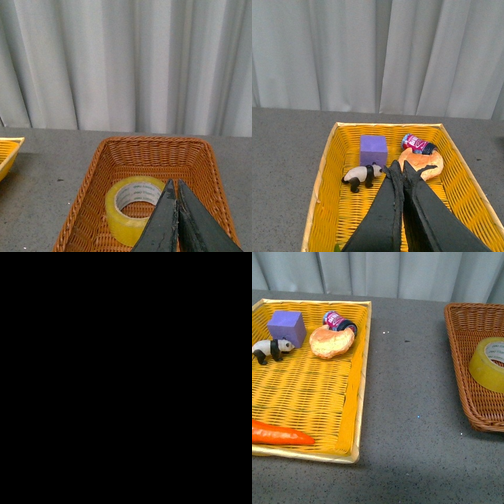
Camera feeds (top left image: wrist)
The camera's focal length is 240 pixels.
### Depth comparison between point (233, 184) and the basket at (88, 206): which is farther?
Point (233, 184), I'd say.

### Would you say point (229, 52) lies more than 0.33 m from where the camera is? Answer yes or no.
yes

